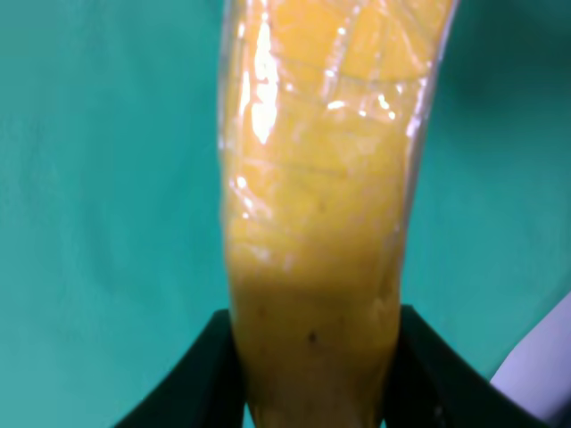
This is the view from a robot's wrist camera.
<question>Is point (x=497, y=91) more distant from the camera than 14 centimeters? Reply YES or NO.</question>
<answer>YES.</answer>
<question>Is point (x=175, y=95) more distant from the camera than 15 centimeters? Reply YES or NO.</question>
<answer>YES.</answer>
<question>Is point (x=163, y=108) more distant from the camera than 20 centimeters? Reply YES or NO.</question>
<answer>YES.</answer>
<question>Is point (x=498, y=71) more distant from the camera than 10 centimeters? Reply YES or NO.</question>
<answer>YES.</answer>
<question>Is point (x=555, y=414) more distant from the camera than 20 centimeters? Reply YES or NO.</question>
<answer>YES.</answer>
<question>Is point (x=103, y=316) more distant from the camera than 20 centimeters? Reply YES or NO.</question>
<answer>YES.</answer>
